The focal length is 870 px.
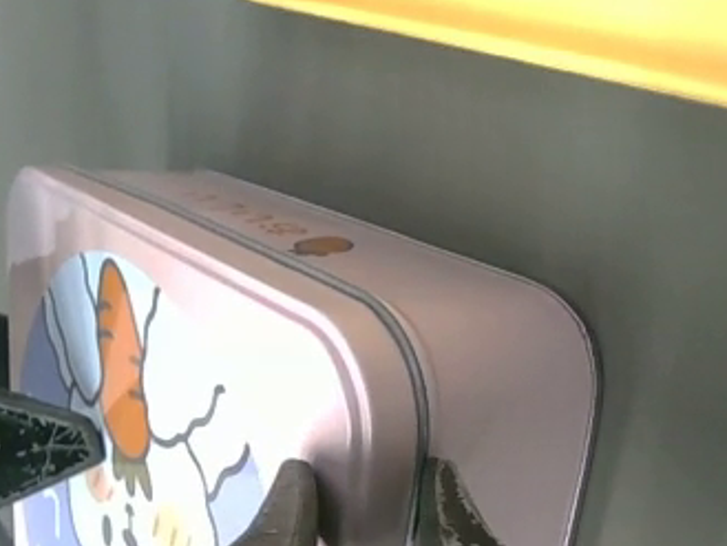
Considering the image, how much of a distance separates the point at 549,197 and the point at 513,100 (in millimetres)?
22

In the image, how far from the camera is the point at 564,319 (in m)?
0.163

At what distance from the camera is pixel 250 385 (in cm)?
15.4

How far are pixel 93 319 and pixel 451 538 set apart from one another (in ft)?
0.443

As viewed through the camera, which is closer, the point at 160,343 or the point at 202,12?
the point at 160,343

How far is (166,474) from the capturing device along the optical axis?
0.187 m

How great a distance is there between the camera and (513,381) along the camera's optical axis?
0.146 m

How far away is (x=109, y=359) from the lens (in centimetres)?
20.8

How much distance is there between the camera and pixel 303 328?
0.137 m

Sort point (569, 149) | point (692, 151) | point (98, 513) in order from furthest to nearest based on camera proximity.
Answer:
point (98, 513) → point (569, 149) → point (692, 151)

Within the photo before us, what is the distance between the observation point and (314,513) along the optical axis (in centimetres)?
11.4

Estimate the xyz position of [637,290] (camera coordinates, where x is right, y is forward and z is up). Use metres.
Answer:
(0.051, 0.159, -0.003)

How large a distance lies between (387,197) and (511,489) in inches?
3.47

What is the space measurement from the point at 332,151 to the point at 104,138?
15.5 centimetres

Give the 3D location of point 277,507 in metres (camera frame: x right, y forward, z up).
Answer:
(-0.012, 0.116, -0.032)

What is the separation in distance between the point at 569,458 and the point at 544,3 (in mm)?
88

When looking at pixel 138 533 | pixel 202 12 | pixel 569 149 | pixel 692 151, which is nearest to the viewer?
pixel 692 151

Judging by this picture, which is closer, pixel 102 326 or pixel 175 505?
pixel 175 505

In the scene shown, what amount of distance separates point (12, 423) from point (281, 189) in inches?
3.81

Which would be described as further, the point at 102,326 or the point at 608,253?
the point at 102,326

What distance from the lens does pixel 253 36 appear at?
0.262 metres

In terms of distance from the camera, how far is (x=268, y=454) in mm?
150

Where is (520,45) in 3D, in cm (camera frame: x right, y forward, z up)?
(2.9, 16.6, 4.2)
